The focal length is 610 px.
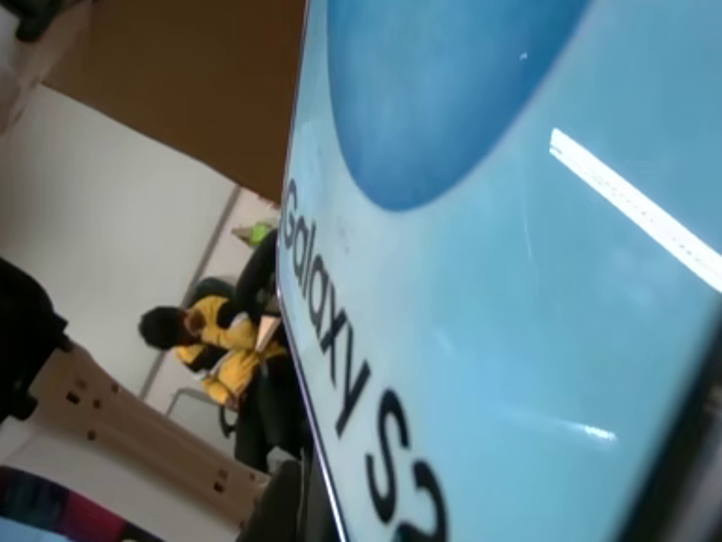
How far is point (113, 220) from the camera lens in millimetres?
2297

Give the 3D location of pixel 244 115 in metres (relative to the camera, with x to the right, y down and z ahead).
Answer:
(-0.149, -0.199, 0.765)

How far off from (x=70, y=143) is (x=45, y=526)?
4.375 ft

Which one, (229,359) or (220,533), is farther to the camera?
(229,359)

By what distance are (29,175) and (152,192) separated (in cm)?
45.8

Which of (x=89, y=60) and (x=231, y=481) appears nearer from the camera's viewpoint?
(x=231, y=481)

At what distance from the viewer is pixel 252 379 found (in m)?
2.409

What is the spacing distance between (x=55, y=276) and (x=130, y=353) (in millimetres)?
450

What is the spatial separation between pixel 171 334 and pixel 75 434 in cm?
225.6

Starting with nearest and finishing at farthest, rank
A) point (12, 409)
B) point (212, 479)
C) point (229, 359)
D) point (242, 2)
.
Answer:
point (12, 409) → point (212, 479) → point (242, 2) → point (229, 359)

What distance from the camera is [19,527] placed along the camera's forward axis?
55.76 inches

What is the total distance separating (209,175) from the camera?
7.352ft

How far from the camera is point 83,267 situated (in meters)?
2.379

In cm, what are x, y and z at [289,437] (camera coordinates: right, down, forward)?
(-27.3, 63.3, 232.4)

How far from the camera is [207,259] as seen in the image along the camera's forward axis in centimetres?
239.1

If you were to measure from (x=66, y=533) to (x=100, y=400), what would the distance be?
4.427 ft

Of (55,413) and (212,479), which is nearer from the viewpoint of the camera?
(55,413)

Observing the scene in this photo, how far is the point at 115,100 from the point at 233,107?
152mm

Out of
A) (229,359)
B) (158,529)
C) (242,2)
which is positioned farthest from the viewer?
(229,359)

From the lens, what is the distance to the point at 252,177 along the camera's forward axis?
0.812 metres

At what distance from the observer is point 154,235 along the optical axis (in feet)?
7.670

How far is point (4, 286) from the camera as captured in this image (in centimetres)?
32.0

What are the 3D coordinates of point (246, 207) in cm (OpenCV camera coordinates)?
(-43.3, -24.2, 227.5)
